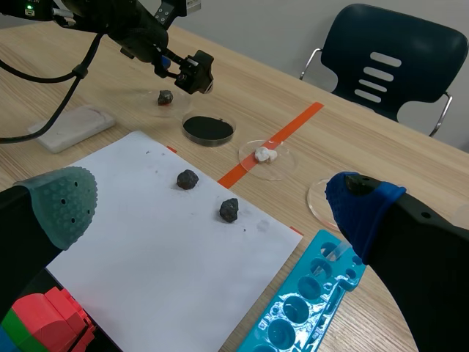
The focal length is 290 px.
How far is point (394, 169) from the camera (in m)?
0.463
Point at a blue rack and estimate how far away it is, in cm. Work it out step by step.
Location: (308, 301)
Edge pixels: (279, 288), (330, 323)
Size in the image = √((330 - 279)² + (323 - 288)²) = 62 px
True size ≈ 4.9 cm
Depth = focal length · true size / size in the image = 290 · 4.9 / 62 = 22.9 cm
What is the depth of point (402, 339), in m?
0.275
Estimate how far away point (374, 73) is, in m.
1.041
